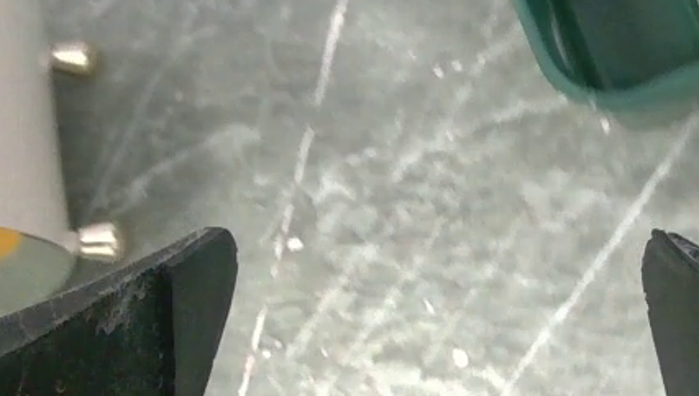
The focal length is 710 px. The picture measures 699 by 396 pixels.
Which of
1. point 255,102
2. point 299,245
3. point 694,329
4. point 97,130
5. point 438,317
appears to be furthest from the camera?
point 97,130

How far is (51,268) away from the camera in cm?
41.1

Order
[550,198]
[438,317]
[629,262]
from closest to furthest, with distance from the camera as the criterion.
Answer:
[629,262]
[550,198]
[438,317]

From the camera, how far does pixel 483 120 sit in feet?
1.16

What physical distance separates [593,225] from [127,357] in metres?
0.25

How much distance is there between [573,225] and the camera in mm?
323

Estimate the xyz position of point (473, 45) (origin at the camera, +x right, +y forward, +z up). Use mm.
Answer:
(64, 360, 79)

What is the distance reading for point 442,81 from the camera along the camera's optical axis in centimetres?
36.7

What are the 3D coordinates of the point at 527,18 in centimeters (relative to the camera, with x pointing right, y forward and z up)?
(6.7, 25.9, 6.7)

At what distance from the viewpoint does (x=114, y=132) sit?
1.573 feet

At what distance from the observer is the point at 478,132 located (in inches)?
13.91

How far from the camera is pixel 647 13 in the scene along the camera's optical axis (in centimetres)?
31.3

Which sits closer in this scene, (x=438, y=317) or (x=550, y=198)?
(x=550, y=198)

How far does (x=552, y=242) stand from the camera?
1.074 feet

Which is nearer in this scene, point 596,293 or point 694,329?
point 694,329

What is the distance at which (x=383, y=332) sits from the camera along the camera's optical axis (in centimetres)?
36.6

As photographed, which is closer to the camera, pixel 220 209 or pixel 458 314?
pixel 458 314

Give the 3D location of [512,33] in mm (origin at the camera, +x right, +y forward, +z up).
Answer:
(83, 350, 83)

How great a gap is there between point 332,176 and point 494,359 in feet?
0.43

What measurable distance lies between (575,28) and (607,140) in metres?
0.06

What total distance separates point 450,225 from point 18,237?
0.20 m

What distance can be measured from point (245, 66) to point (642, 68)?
0.23 m

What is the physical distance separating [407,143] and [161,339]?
260mm
